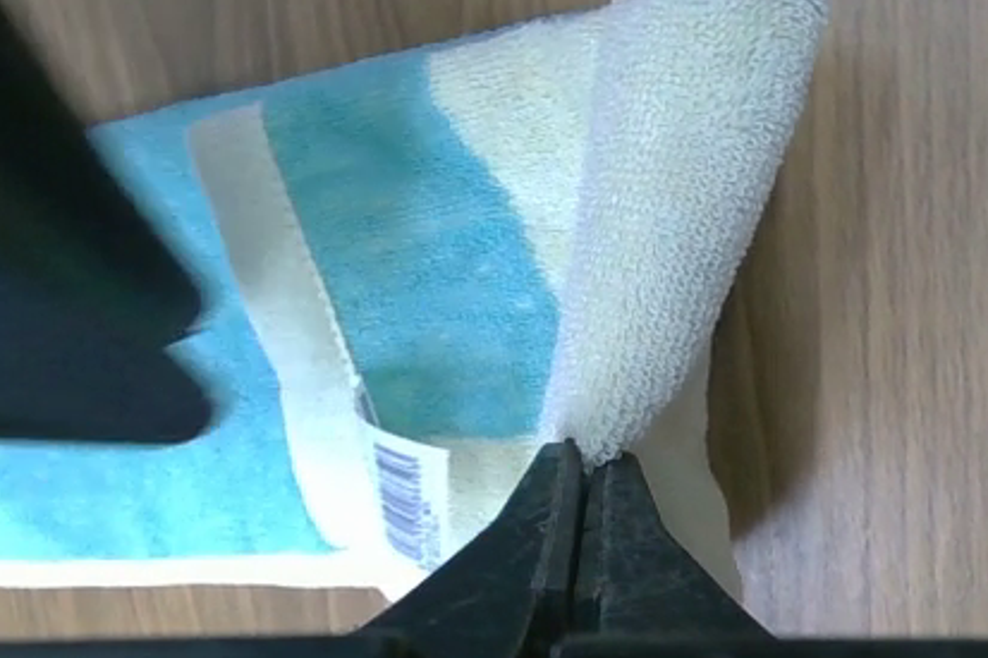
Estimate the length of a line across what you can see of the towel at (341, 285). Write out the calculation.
Real size ≈ 13.0 cm
Endpoints: (337, 69), (347, 584)
Size in the image = √((347 − 337)² + (584 − 69)²) = 515 px
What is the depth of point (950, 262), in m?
0.19
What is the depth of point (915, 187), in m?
0.18
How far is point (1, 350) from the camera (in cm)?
13.0
